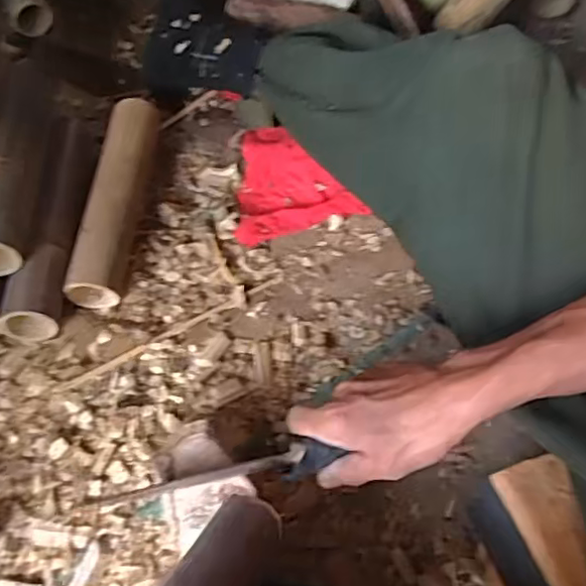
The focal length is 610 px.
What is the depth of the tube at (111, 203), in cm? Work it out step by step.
Edges: (142, 97), (89, 308)
Actual size ≈ 24.5 cm
Size in pixels = sqrt((142 - 89)^2 + (308 - 97)^2) = 218 px
Distance = focal length * actual size / size in pixels = 610 * 24.5 / 218 = 68.6 cm
